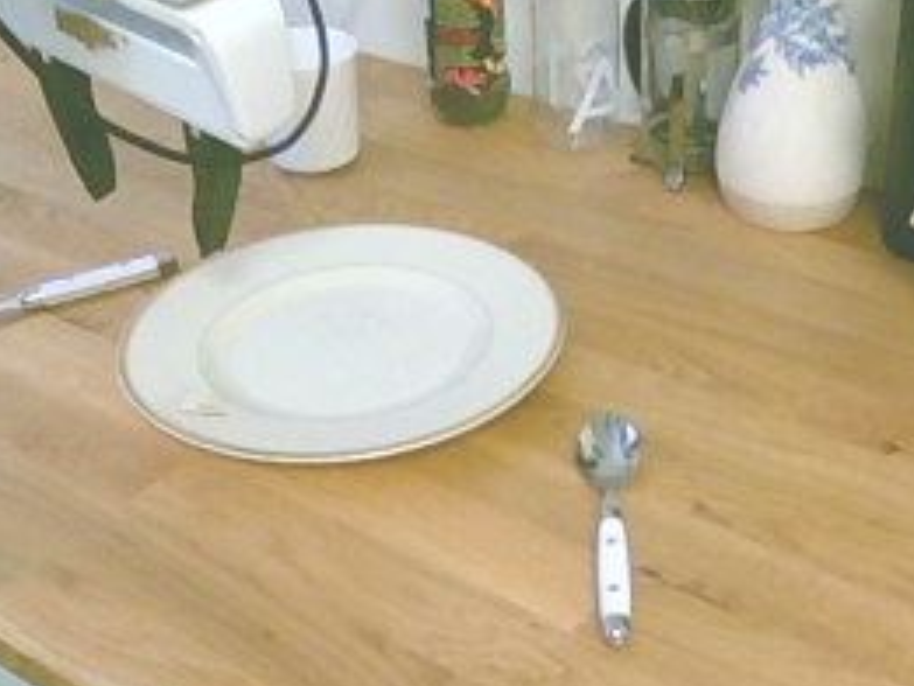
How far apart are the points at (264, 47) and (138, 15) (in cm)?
6.7
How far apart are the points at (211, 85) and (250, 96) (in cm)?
2.0
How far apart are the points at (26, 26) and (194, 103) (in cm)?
11.9
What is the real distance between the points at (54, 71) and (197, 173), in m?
0.102
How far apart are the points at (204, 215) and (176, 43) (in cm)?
10.6
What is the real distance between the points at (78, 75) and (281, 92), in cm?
14.6
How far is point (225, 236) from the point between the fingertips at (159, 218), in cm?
5.0
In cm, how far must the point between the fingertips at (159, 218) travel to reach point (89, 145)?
5.4
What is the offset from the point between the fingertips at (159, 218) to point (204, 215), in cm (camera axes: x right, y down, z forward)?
4.0, 0.7, -4.6
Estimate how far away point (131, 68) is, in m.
0.690
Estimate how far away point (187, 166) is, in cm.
72.7
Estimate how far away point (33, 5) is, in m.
0.704
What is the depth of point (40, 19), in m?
0.708
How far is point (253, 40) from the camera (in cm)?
65.0
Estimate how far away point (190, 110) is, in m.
0.684
